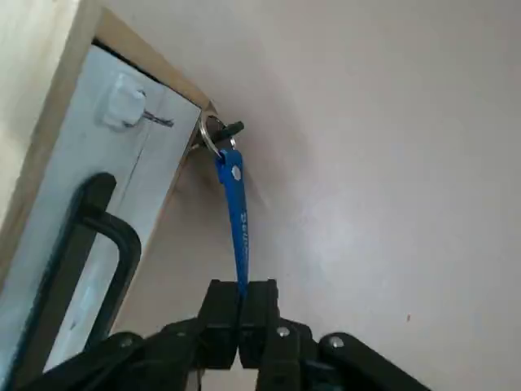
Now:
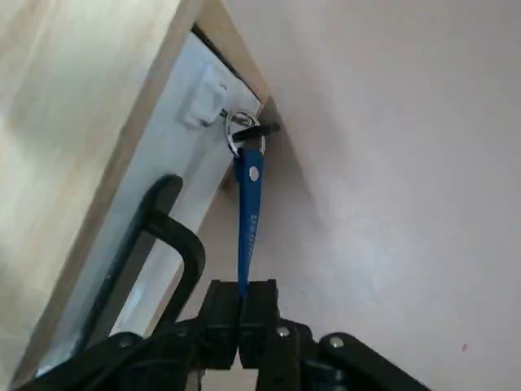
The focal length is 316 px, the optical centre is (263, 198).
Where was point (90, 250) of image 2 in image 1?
[21, 240]
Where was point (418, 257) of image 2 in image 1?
[358, 238]
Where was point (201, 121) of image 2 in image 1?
[123, 123]
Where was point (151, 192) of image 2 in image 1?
[82, 189]
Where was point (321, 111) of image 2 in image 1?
[257, 111]
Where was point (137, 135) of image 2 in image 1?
[52, 134]
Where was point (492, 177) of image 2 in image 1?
[413, 159]
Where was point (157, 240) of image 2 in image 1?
[98, 235]
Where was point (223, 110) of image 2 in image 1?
[146, 112]
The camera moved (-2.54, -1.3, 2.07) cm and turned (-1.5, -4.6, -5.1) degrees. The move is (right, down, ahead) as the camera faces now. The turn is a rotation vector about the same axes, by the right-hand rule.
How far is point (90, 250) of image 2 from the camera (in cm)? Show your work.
Same point in image 1: (21, 240)
Lens distortion: small
With the camera's turn undone = (21, 240) rotated by (1.5, 4.6, 5.1) degrees = (57, 210)
Parallax in y = 210 - 250 = -40 px
Pixels from centre = 210 - 198 = 12 px
Depth = (focal length · move down - pixels from centre · move ahead) / parallax = (316 · (-1.3) - 12 · 2.07) / (-40) = (-410.8 - 24.84) / (-40) = -435.64 / (-40) = 10.9 cm
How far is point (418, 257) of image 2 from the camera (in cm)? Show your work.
Same point in image 1: (358, 238)
Lens distortion: small
With the camera's turn undone = (358, 238) rotated by (1.5, 4.6, 5.1) degrees = (382, 240)
Parallax in x = 382 - 418 = -36 px
Pixels from centre = 382 - 263 = 119 px
Depth = (focal length · move right - pixels from centre · move ahead) / parallax = (316 · (-2.54) - 119 · 2.07) / (-36) = (-802.64 - 246.33) / (-36) = -1048.97 / (-36) = 29.1 cm
